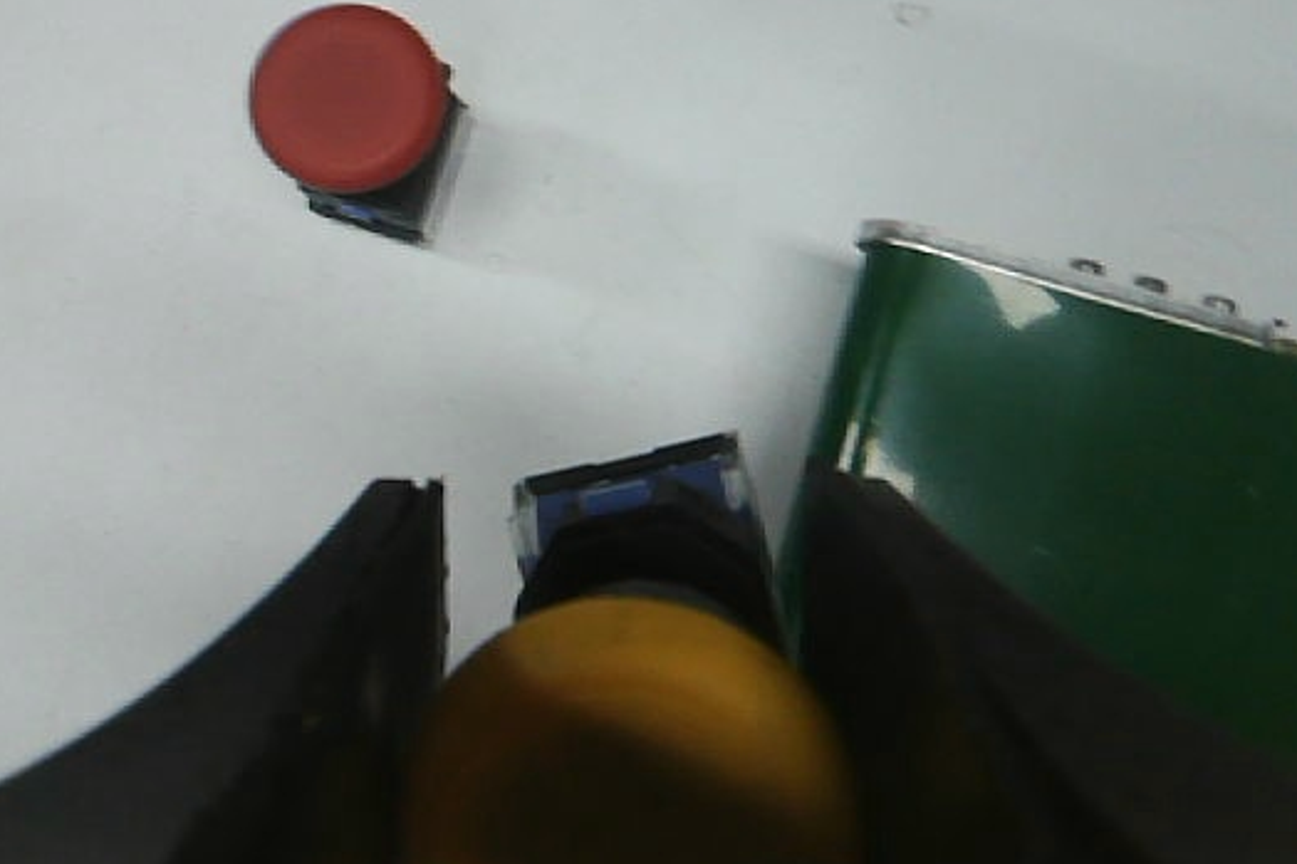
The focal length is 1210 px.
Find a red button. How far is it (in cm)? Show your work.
Position in the image: (347, 87)
Edge pixels: (251, 99), (446, 99)
Size in the image = 446 - 251 = 195 px
True size ≈ 3.8 cm
Depth = focal length · true size / size in the image = 1210 · 3.8 / 195 = 23.6 cm
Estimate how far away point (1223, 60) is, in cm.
32.2
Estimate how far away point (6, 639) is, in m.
0.299
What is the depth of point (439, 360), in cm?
31.0
